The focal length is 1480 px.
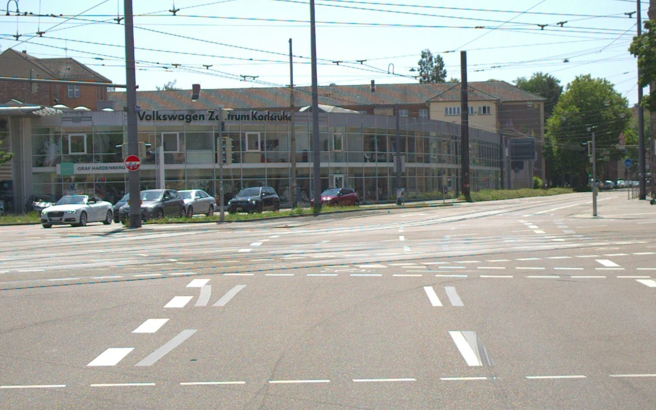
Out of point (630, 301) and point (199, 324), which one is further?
point (630, 301)

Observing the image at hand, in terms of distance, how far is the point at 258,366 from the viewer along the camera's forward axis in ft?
42.1

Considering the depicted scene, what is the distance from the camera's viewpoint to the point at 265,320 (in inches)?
675

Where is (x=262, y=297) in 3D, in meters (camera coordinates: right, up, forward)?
(-0.89, -1.24, 20.06)

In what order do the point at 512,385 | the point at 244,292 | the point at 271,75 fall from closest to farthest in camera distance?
the point at 512,385 → the point at 244,292 → the point at 271,75

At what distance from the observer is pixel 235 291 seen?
69.0ft

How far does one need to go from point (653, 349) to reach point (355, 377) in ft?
11.9

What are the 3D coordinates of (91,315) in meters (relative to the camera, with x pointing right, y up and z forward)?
(-2.86, -1.33, 17.81)

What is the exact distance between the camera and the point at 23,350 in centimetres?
1435

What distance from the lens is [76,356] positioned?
538 inches

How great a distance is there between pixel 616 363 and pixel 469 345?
168 centimetres

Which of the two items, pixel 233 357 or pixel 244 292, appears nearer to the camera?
pixel 233 357

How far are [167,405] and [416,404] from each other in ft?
5.92

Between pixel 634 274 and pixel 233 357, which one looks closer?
pixel 233 357

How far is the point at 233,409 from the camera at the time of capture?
34.0 feet

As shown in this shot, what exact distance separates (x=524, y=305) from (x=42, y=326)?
6241mm

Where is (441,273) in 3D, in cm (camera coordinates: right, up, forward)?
(187, -112, 2440)

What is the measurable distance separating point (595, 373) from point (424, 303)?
6.83m

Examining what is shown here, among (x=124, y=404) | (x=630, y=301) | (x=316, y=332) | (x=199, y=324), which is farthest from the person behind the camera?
(x=630, y=301)

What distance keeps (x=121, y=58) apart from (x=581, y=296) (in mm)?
34051

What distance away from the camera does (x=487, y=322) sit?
16.8 metres

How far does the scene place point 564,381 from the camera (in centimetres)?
1182

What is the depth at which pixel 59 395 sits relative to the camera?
436 inches
